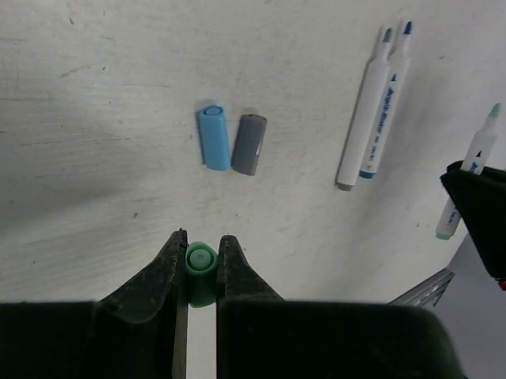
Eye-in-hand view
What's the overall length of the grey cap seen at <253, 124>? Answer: 3.1cm.
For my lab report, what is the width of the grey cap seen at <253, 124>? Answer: 1.3cm.
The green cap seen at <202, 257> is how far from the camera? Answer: 12.0cm.
